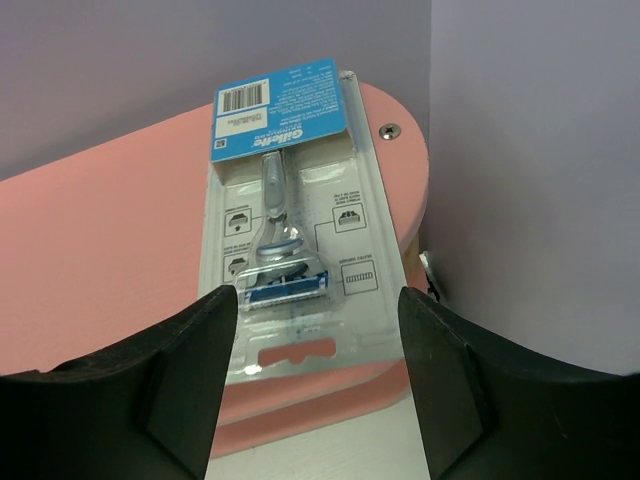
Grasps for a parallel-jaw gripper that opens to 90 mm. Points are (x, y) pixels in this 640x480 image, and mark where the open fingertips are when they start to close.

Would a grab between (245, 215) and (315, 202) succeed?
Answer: Yes

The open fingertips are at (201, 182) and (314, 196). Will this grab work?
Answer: Yes

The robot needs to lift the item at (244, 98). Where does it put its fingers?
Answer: [[209, 182], [357, 164]]

